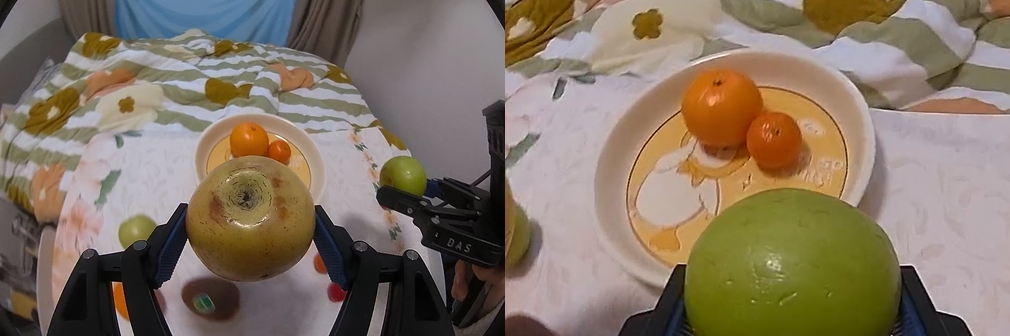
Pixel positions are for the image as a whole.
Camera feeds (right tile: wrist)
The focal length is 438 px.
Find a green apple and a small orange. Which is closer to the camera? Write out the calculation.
Green apple: pixel (792, 293), depth ≈ 8.5 cm
Small orange: pixel (774, 141), depth ≈ 28.1 cm
Comparison: 8.5 < 28.1
Answer: green apple
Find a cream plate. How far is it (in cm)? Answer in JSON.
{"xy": [859, 109], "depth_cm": 28.5}
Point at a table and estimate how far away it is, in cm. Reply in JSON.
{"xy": [991, 194], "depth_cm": 26.8}
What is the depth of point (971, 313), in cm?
22.5
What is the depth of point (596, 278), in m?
0.281
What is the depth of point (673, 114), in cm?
35.0
